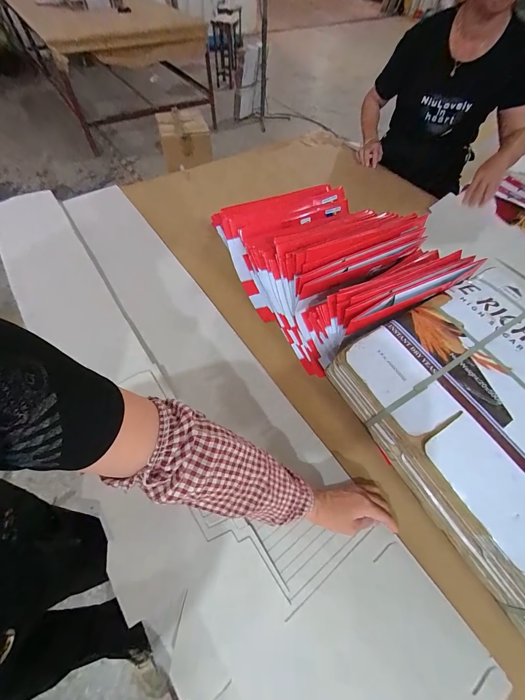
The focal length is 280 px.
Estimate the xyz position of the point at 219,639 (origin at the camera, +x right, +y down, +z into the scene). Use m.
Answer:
(-0.058, 0.393, 0.387)

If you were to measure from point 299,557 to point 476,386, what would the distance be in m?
0.392

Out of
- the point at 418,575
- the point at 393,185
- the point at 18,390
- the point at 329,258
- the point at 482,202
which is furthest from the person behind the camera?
the point at 393,185

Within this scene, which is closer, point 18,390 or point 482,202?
point 18,390

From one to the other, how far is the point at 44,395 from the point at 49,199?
1012 mm

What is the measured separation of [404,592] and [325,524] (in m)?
0.142

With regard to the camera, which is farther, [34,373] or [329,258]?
[329,258]

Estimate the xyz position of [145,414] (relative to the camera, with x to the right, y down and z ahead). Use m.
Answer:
(-0.112, 0.062, 0.273)

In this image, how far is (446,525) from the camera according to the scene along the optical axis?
1.408 ft

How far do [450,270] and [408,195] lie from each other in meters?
0.813

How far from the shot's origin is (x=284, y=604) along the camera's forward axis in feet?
1.329

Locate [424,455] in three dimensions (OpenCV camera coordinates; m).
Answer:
(0.236, 0.154, 0.415)

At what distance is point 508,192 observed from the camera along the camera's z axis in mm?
1623

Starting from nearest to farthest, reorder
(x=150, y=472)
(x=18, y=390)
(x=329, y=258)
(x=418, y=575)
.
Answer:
1. (x=18, y=390)
2. (x=150, y=472)
3. (x=418, y=575)
4. (x=329, y=258)

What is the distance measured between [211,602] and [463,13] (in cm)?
138.8

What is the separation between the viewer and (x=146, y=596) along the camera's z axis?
39.4 centimetres

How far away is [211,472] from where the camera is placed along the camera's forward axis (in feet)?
1.050

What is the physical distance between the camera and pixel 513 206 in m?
1.648

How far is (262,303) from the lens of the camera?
0.720 meters

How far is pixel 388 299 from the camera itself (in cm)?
53.0

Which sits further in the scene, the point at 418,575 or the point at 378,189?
the point at 378,189

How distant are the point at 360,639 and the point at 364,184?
1437 millimetres

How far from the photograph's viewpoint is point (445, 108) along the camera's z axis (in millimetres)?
942
